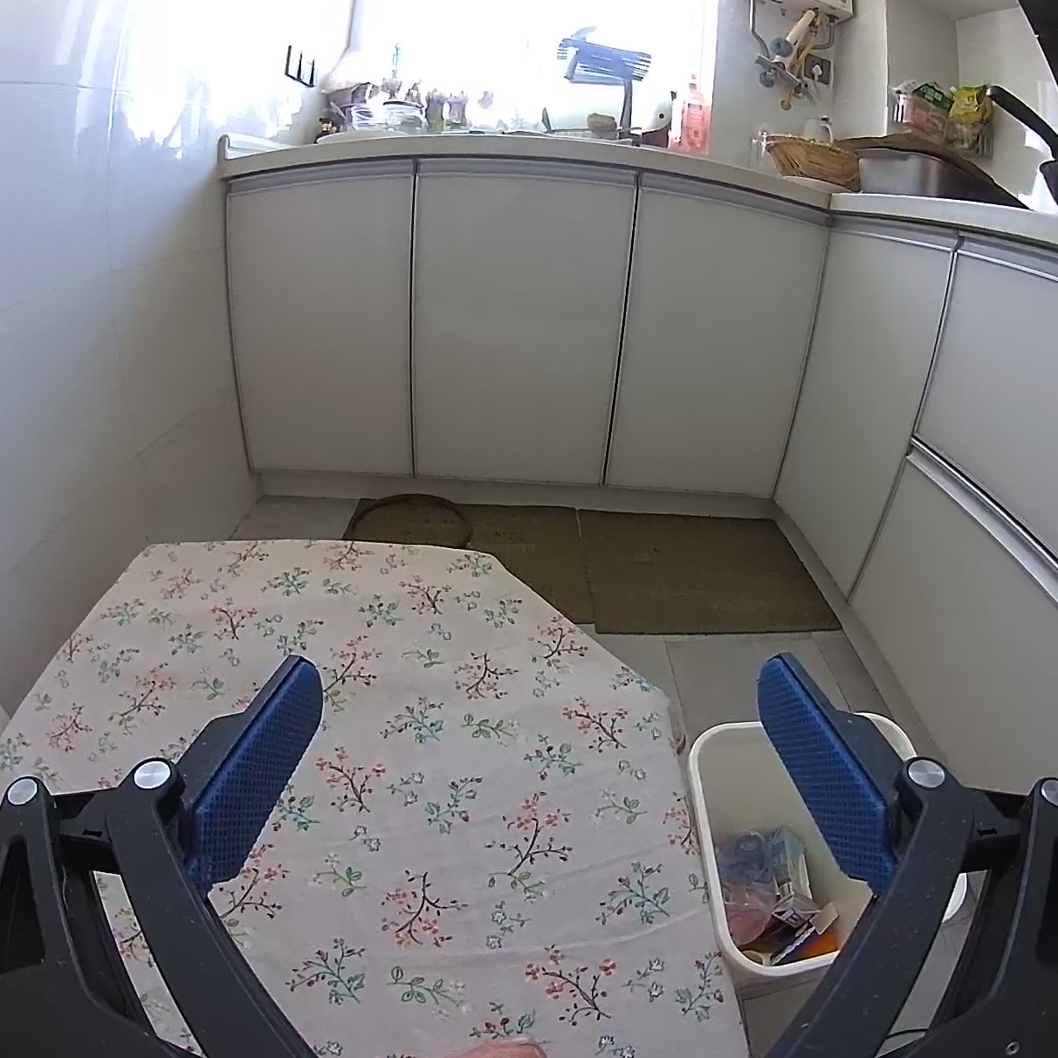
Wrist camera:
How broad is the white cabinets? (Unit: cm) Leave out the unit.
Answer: 39.5
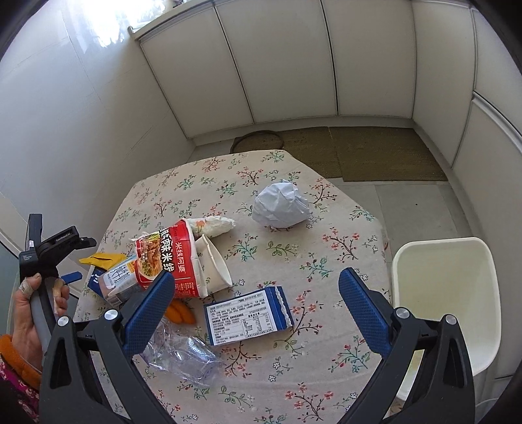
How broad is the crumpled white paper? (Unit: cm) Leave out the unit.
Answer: 7.9
